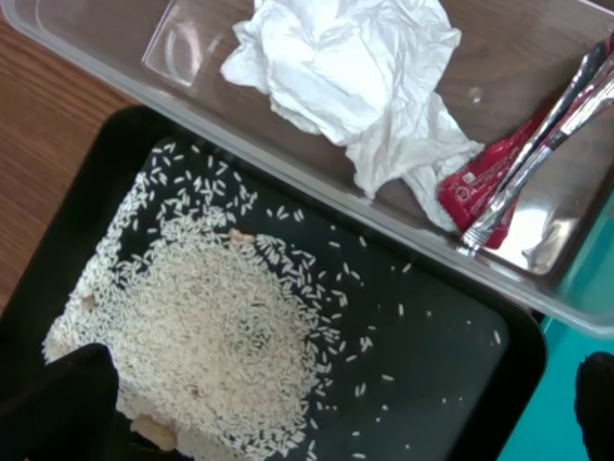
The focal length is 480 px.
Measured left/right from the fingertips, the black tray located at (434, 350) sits 5.0 cm right.
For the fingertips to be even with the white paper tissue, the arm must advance 20.9 cm.
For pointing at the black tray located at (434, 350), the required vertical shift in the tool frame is down.
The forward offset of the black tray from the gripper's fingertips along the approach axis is 14.3 cm.
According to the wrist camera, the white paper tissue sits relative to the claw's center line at 3.6 cm up.
